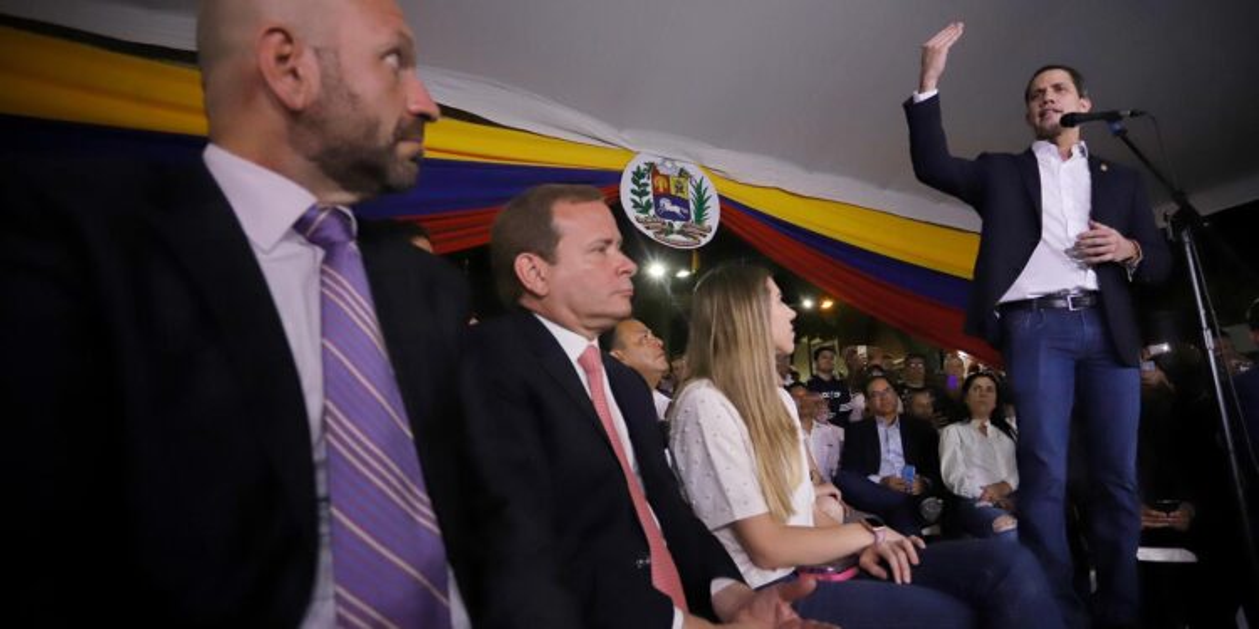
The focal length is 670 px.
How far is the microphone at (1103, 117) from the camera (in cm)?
200.0
